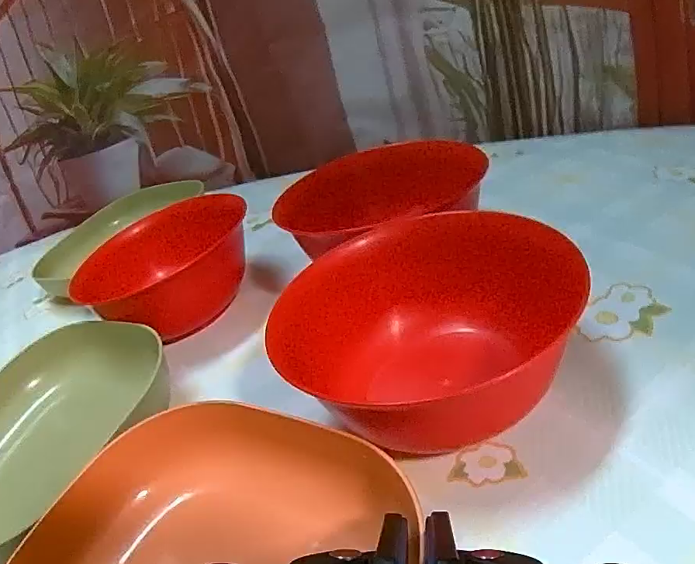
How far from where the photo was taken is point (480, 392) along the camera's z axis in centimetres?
16.4

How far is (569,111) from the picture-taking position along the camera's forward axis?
0.509 metres

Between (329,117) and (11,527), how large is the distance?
48.9 cm

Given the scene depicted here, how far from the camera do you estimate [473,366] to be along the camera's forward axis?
0.233 meters

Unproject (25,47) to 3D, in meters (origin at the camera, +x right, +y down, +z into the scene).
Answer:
(-0.419, -0.321, 0.626)

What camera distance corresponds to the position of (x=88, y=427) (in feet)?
0.920

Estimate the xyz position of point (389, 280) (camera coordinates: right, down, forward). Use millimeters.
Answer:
(19, -1, 258)

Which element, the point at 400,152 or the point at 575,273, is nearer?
the point at 575,273

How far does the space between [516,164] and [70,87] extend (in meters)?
0.549

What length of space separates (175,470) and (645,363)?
188mm

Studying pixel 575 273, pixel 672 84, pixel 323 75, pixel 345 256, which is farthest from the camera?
pixel 323 75

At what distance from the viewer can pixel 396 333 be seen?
0.841 ft

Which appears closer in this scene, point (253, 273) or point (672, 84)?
point (253, 273)

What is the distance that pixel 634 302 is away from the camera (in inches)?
9.65

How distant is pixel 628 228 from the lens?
0.301 m

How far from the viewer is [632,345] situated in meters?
0.221

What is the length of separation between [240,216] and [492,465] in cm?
20.2

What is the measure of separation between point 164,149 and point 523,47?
418 millimetres

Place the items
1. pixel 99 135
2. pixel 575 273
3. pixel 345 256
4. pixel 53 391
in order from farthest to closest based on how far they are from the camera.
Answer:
pixel 99 135, pixel 53 391, pixel 345 256, pixel 575 273

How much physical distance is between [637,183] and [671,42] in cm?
20.9

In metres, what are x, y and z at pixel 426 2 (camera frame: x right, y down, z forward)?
(0.065, -0.267, 0.501)

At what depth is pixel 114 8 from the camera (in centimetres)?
57.4

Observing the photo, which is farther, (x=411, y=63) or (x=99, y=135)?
(x=99, y=135)
